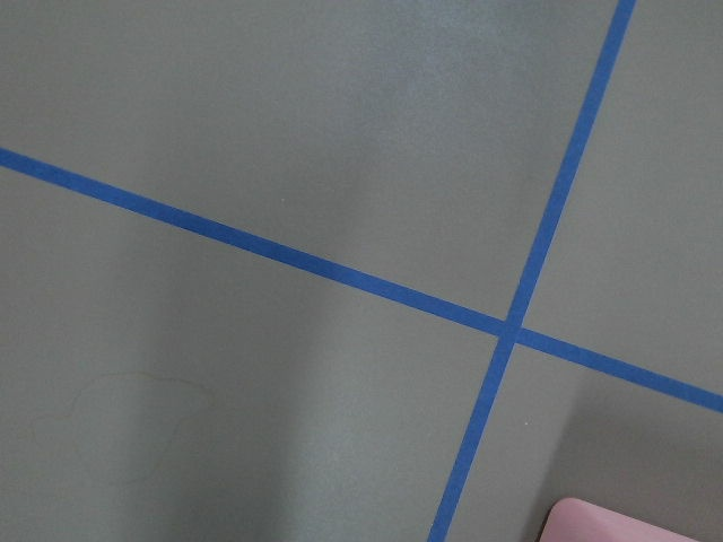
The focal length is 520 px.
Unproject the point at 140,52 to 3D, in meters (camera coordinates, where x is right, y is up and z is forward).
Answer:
(-0.128, 0.125, 0.300)

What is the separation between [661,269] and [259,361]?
0.244 meters

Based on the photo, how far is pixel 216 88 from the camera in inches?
11.87

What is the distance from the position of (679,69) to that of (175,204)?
0.305m

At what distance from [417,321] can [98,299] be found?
186mm

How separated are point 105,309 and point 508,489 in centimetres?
26.0

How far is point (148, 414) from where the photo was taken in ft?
1.007

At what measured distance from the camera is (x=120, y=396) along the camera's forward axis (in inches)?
12.06

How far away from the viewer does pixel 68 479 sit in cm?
30.7

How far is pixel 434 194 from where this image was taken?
1.001 ft

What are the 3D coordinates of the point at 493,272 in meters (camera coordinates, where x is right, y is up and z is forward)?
(0.077, -0.002, 0.307)

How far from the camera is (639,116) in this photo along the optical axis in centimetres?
30.6

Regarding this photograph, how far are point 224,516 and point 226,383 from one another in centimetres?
8.0

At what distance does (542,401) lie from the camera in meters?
0.310

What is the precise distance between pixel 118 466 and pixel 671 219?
1.173ft

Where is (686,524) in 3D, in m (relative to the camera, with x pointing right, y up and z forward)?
(0.195, -0.154, 0.314)

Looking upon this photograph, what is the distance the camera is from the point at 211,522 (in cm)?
30.9

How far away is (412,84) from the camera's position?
30.3 cm
